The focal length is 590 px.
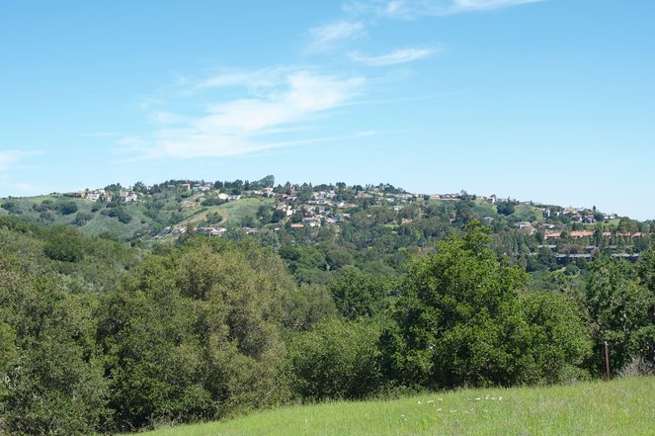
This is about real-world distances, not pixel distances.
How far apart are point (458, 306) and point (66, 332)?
1742 centimetres

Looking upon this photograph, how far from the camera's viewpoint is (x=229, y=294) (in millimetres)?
32884

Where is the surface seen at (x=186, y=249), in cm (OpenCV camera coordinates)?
(-1189, 269, 5042)

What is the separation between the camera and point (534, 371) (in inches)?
958

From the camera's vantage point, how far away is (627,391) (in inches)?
544

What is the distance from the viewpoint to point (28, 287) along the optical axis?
27.5 metres

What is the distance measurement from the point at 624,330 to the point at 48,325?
3164cm

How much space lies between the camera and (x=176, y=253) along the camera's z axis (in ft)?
148

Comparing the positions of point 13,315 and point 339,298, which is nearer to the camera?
point 13,315

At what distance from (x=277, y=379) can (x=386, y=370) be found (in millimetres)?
7096

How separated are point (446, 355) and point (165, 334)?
1353 cm

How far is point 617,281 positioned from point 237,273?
23.4m

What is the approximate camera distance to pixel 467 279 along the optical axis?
24.8m

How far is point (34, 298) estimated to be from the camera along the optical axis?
2703cm

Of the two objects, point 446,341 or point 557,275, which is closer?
point 446,341

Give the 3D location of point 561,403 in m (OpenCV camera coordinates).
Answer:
(5.36, 4.25, 13.37)

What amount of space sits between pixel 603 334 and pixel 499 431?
27.1 metres

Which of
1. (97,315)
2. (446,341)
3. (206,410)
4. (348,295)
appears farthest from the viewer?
(348,295)

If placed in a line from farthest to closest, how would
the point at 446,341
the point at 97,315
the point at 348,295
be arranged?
the point at 348,295
the point at 97,315
the point at 446,341

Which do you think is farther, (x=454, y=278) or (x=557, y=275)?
(x=557, y=275)

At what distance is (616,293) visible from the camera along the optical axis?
36102 mm

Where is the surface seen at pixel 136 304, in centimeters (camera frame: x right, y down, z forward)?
(-1039, 470, 3265)

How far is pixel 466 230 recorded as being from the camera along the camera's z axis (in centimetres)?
2825
